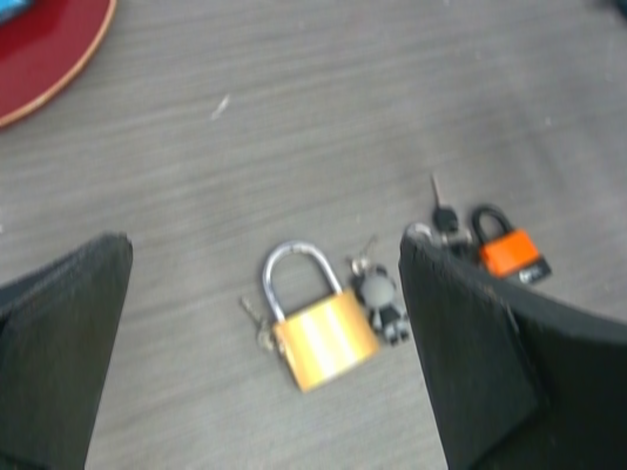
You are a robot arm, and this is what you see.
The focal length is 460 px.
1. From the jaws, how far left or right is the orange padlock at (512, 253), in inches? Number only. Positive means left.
-7.6
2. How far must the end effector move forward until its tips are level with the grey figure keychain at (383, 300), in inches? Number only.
2.9
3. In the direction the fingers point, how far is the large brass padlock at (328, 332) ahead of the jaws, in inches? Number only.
1.9
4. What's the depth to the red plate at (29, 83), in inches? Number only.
14.1
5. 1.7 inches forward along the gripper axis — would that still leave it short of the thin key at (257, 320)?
yes
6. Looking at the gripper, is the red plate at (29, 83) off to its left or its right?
left
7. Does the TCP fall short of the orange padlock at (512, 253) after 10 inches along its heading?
no
